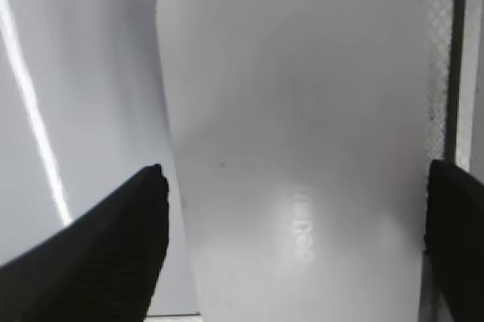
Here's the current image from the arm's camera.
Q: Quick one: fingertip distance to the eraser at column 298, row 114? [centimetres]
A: 2.3 centimetres.
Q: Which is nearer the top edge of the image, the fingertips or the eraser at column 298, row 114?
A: The eraser at column 298, row 114.
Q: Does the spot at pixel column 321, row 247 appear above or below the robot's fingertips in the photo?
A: Below.
